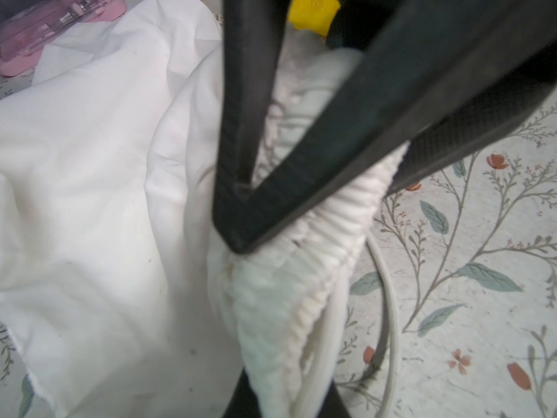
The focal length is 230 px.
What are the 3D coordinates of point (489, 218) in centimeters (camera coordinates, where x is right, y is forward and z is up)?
(13.3, 14.4, -0.6)

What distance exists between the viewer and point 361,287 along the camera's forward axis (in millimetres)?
144

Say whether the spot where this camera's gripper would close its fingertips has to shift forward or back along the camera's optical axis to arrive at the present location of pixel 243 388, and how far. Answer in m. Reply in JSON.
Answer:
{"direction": "back", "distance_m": 0.031}

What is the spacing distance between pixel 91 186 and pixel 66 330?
84 mm

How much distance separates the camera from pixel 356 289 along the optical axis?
144mm

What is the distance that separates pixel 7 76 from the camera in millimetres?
324

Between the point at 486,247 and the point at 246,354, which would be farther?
the point at 486,247

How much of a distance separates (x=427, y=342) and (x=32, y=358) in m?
0.21

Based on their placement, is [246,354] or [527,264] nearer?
[246,354]

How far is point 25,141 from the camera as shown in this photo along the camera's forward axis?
15.0 centimetres

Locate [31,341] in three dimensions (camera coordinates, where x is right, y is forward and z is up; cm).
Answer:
(-13.5, 13.0, -6.8)

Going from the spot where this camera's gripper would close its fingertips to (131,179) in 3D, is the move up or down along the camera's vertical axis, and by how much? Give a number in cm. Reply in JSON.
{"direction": "up", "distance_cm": 7.0}

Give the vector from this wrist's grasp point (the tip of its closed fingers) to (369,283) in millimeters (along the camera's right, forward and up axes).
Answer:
(55, 49, 7)

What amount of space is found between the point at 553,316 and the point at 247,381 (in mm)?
164

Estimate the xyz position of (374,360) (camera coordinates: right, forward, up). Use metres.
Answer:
(0.053, 0.129, -0.078)

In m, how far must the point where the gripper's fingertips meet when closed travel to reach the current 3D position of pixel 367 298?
0.07

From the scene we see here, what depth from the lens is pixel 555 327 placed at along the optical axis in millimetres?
119

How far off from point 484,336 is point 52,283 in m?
0.25

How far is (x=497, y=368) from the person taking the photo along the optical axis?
118 millimetres

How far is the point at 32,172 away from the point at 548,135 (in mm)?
340

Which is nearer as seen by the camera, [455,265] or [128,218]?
[455,265]

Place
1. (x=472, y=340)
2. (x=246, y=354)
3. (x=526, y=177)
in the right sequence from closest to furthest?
1. (x=246, y=354)
2. (x=472, y=340)
3. (x=526, y=177)

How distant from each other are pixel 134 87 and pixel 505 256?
28.0 centimetres

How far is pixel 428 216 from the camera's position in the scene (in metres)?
0.15

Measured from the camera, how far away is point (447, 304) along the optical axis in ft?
0.43

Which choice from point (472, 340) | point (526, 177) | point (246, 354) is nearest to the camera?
point (246, 354)

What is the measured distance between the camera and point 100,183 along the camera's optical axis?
0.542 feet
